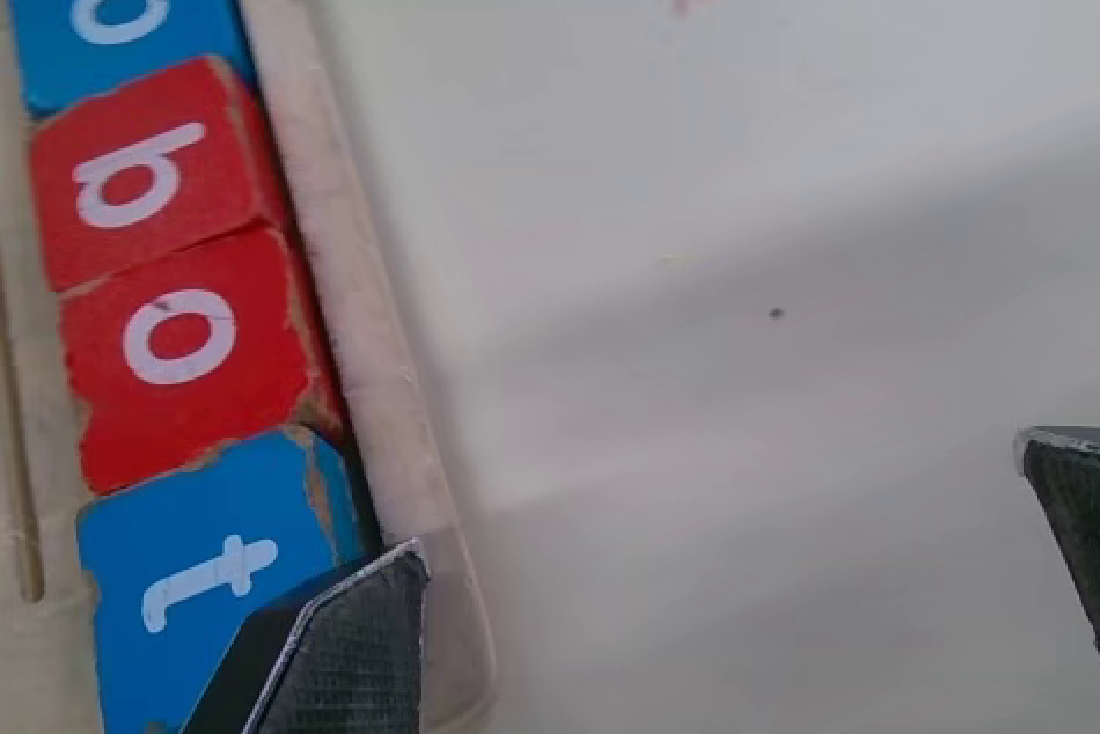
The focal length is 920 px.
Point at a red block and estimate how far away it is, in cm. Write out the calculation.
Pixel: (198, 350)
Endpoints: (72, 388), (317, 327)
Size in pixels = √((317 − 72)² + (388 − 327)²) = 252 px
Physical size ≈ 3.1 cm
Depth = focal length × physical size / size in pixels = 920 × 3.1 / 252 = 11.3 cm
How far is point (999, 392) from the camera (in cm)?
12.6
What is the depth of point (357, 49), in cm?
14.1
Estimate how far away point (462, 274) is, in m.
0.129
